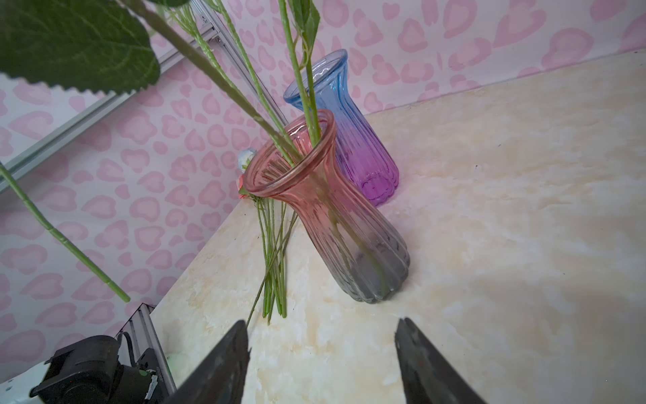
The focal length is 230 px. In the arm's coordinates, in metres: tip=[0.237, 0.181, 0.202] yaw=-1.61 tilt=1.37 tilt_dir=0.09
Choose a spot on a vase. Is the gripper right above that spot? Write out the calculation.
Vase: pixel (366, 164)
Spot straight below the gripper: below the image
Error right in the image ≈ 0.013 m
Error up in the image ≈ 0.279 m
Image right, in the arm's axes = (cos(yaw), sin(yaw)) = (cos(-1.61), sin(-1.61)) = (-0.039, -0.999)
Image up, in the arm's axes = (-sin(yaw), cos(yaw)) = (0.999, -0.039)
Move = error right × image right + error up × image up = 0.013 × (-0.039, -0.999) + 0.279 × (0.999, -0.039) = (0.278, -0.024) m
New position = tip + move = (0.237, 0.181) + (0.278, -0.024) = (0.515, 0.157) m
Distance to move = √(0.278² + (-0.024)²) = 0.279 m
Lined up (within 0.02 m)? 0.279 ≥ 0.02, so no
